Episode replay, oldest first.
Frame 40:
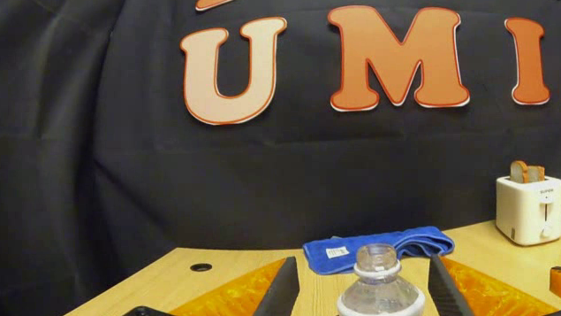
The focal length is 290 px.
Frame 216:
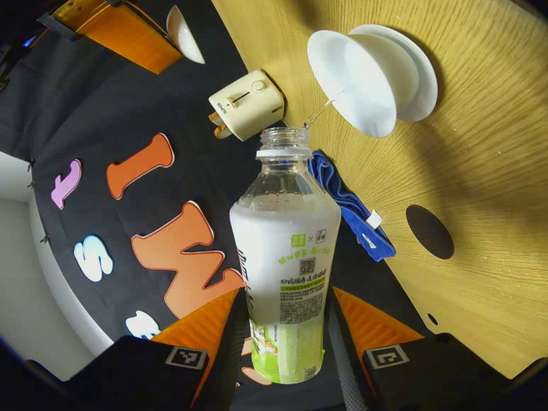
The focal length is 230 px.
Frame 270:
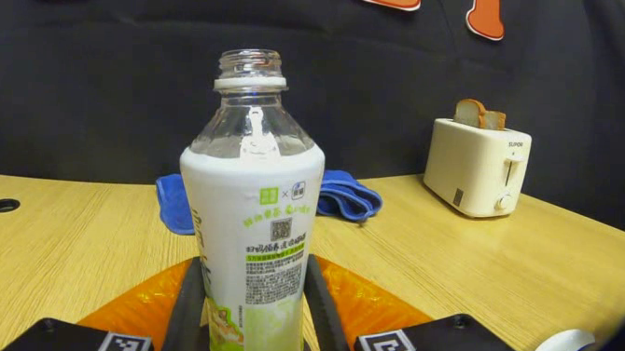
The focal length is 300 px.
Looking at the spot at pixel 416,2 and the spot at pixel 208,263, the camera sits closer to the spot at pixel 208,263.
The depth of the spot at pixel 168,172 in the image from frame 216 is 67.0 cm.
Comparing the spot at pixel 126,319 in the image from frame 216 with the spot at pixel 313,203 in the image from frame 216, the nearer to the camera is the spot at pixel 313,203 in the image from frame 216.
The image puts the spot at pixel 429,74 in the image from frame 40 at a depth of 58.8 cm.
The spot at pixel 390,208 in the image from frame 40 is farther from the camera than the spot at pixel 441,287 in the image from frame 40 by 55.9 cm.
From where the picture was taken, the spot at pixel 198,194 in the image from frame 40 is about 72.6 cm away.
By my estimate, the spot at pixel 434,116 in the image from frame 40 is 60.7 cm from the camera.
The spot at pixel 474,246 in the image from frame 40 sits 49.2 cm from the camera.
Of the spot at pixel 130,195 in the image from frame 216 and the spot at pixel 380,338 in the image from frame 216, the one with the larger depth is the spot at pixel 130,195 in the image from frame 216.
